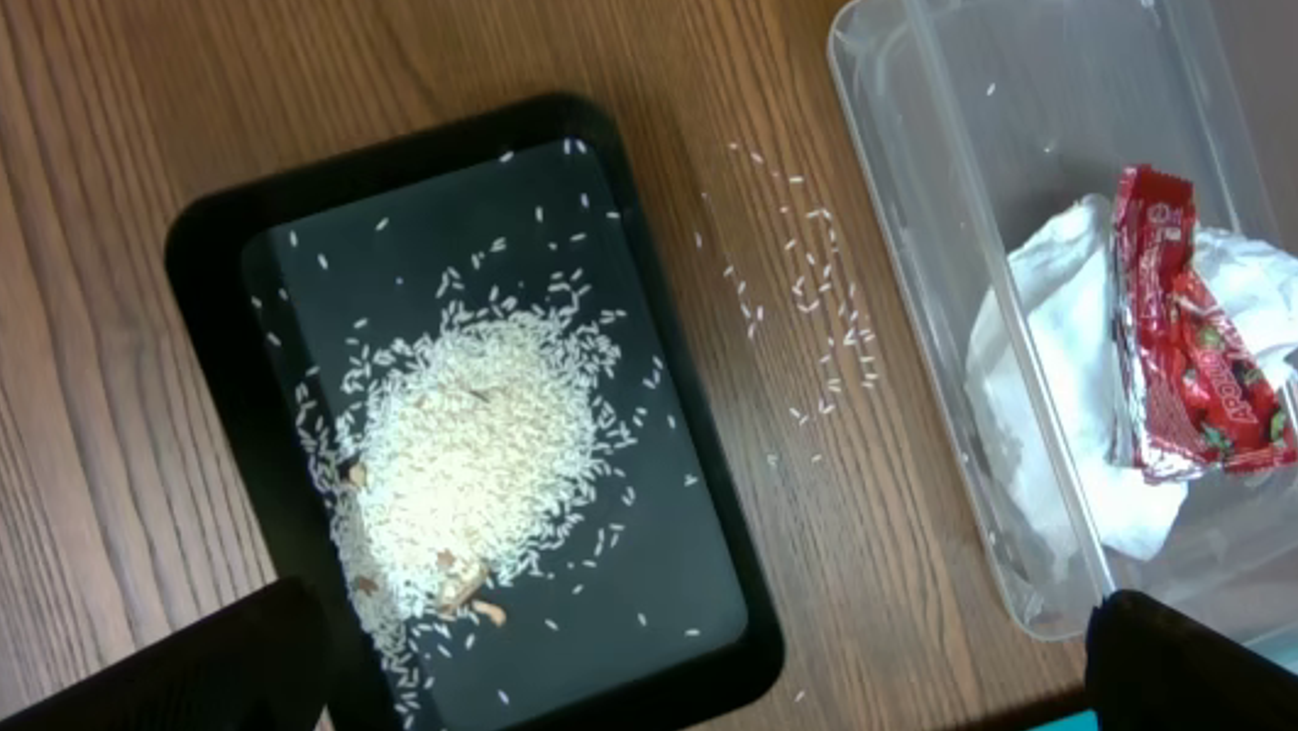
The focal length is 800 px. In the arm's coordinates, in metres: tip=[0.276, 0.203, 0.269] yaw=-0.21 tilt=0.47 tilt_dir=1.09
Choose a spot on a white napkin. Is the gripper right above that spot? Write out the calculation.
White napkin: pixel (1274, 292)
Going straight down, the gripper lands at: (631, 412)
Offset right in the picture ≈ 0.277 m
Offset up in the picture ≈ 0.058 m
Picture right, in the arm's axes = (cos(yaw), sin(yaw)) = (cos(-0.21), sin(-0.21)) = (0.978, -0.208)
Picture up, in the arm's axes = (-sin(yaw), cos(yaw)) = (0.208, 0.978)
Move = offset right × picture right + offset up × picture up = 0.277 × (0.978, -0.208) + 0.058 × (0.208, 0.978) = (0.283, -0.001) m
Target = tip + move = (0.276, 0.203) + (0.283, -0.001) = (0.559, 0.202) m
Length of the move = √(0.283² + (-0.001)²) = 0.283 m
Lined up (within 0.02 m)? 0.283 ≥ 0.02, so no
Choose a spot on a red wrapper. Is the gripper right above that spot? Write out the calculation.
Red wrapper: pixel (1203, 416)
Going straight down, the gripper lands at: (631, 412)
Offset right in the picture ≈ 0.237 m
Offset up in the picture ≈ 0.005 m
Picture right, in the arm's axes = (cos(yaw), sin(yaw)) = (cos(-0.21), sin(-0.21)) = (0.978, -0.208)
Picture up, in the arm's axes = (-sin(yaw), cos(yaw)) = (0.208, 0.978)
Move = offset right × picture right + offset up × picture up = 0.237 × (0.978, -0.208) + 0.005 × (0.208, 0.978) = (0.233, -0.044) m
Target = tip + move = (0.276, 0.203) + (0.233, -0.044) = (0.509, 0.159) m
Length of the move = √(0.233² + (-0.044)²) = 0.237 m
Lined up (within 0.02 m)? 0.237 ≥ 0.02, so no
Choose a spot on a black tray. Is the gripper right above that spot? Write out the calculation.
Black tray: pixel (568, 695)
Going straight down, the gripper lands at: (631, 412)
Offset right in the picture ≈ -0.028 m
Offset up in the picture ≈ -0.133 m
Picture right, in the arm's axes = (cos(yaw), sin(yaw)) = (cos(-0.21), sin(-0.21)) = (0.978, -0.208)
Picture up, in the arm's axes = (-sin(yaw), cos(yaw)) = (0.208, 0.978)
Move = offset right × picture right + offset up × picture up = -0.028 × (0.978, -0.208) + (-0.133) × (0.208, 0.978) = (-0.055, -0.124) m
Target = tip + move = (0.276, 0.203) + (-0.055, -0.124) = (0.221, 0.079) m
Length of the move = √((-0.055)² + (-0.124)²) = 0.136 m
Lined up (within 0.02 m)? 0.136 ≥ 0.02, so no
